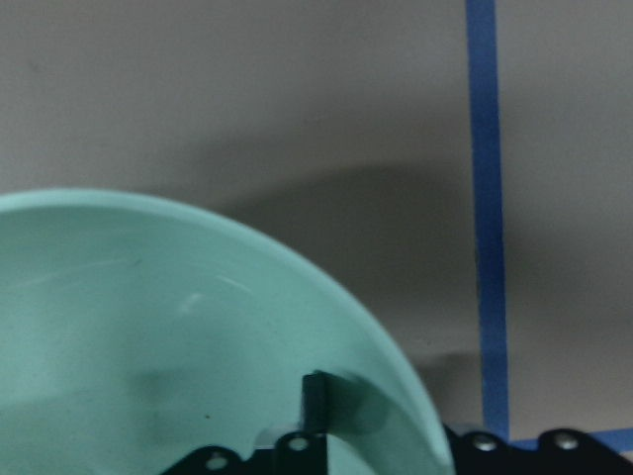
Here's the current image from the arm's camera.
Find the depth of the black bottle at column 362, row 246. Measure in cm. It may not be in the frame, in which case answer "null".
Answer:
null
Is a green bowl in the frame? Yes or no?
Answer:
Yes
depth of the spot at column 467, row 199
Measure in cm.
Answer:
16 cm
